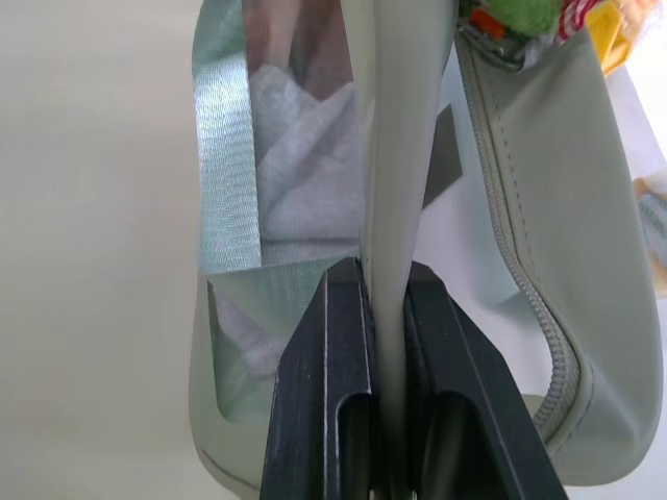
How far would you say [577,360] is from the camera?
3.34 inches

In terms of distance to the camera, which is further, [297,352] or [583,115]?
[583,115]

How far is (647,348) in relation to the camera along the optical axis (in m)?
0.091

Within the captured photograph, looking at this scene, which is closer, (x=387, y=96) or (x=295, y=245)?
(x=387, y=96)

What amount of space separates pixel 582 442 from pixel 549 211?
0.177ft

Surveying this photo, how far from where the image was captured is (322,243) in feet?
0.401

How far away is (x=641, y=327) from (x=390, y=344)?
0.220 feet

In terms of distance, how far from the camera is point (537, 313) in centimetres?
9.5

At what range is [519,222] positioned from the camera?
0.340 feet

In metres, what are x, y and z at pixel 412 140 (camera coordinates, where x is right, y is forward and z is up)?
(0.014, 0.071, 0.019)

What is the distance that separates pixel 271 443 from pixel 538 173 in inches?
3.70

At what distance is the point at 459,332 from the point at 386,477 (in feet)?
0.084

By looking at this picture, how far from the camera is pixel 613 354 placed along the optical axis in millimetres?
92

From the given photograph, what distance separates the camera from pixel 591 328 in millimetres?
95

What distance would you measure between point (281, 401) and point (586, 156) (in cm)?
10.0

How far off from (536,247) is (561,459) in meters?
0.047

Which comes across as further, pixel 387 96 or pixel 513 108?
pixel 513 108

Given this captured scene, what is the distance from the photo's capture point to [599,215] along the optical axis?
104 millimetres

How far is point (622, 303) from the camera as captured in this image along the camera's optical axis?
3.80 inches

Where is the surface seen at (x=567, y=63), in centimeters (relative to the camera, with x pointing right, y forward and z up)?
(6.4, 10.9, 5.0)

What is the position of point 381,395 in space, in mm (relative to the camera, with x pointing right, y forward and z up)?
(9, 66, -23)
